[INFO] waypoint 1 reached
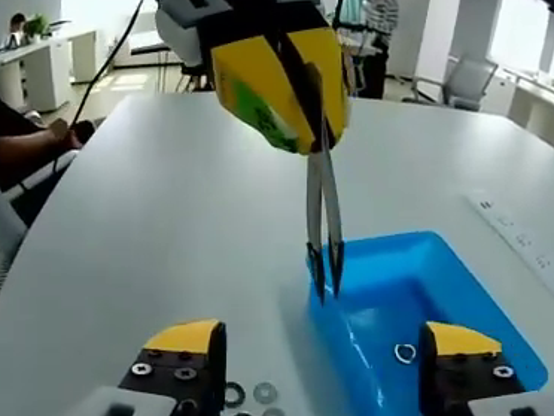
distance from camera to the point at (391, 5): 180.0 cm
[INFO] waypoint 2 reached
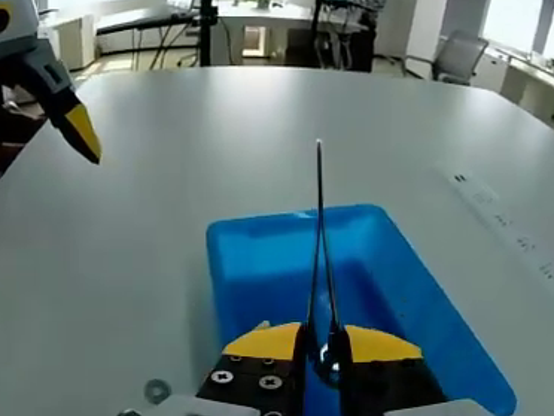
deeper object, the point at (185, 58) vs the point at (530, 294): the point at (185, 58)
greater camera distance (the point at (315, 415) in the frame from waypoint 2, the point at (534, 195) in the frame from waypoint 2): the point at (534, 195) in the frame from waypoint 2
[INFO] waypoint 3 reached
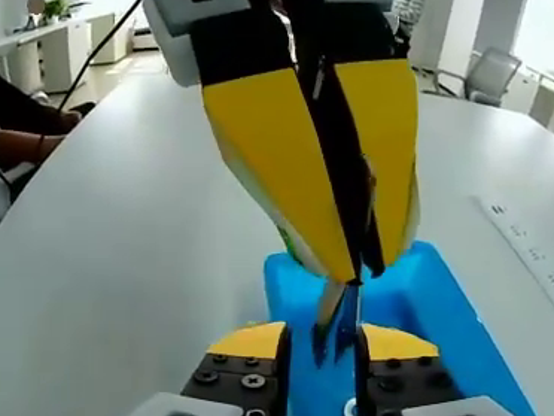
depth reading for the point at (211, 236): 27.6 cm
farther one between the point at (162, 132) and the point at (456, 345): the point at (162, 132)
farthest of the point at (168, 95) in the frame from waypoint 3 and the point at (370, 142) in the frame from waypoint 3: the point at (168, 95) in the frame from waypoint 3
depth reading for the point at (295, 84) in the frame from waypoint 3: 6.3 cm
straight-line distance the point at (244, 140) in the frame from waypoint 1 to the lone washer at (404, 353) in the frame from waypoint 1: 38.7 cm
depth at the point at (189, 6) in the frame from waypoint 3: 6.9 cm
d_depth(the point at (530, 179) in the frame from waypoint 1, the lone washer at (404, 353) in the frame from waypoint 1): 26.6 cm
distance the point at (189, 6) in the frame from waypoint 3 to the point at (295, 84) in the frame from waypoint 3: 3.9 cm
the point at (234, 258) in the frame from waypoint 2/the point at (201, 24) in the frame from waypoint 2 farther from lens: the point at (201, 24) in the frame from waypoint 2
